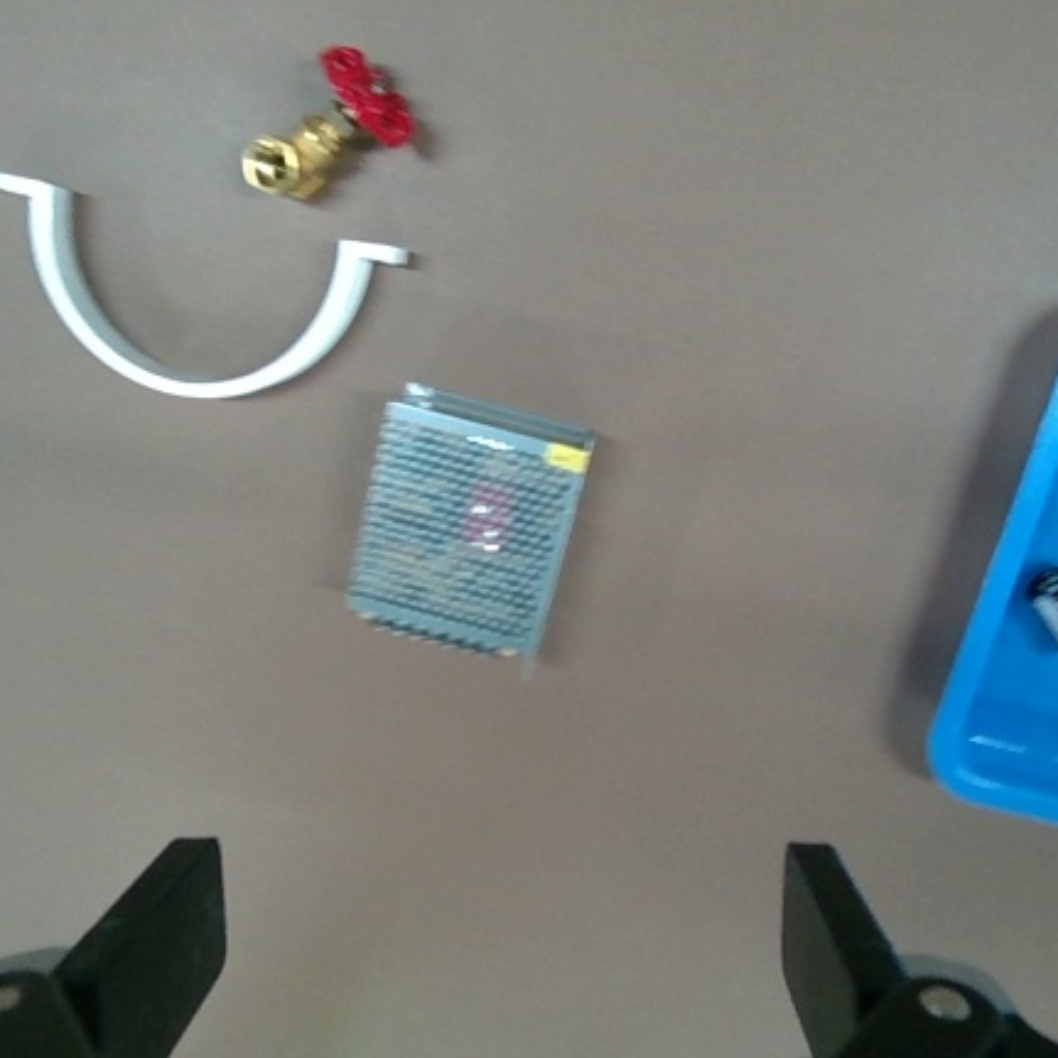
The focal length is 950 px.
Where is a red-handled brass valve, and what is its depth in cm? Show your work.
Position in the image: (295, 165)
Edges: (288, 195), (384, 73)
Span in the image = √((384 − 288)² + (195 − 73)²) = 155 px
Real span ≈ 7.2 cm
Distance from the camera = focal length × real span / span in the image = 950 × 7.2 / 155 = 44.1 cm
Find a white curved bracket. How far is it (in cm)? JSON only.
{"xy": [50, 204], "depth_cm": 46.0}
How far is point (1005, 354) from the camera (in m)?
0.47
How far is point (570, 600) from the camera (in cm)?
51.7
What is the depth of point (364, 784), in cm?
55.1
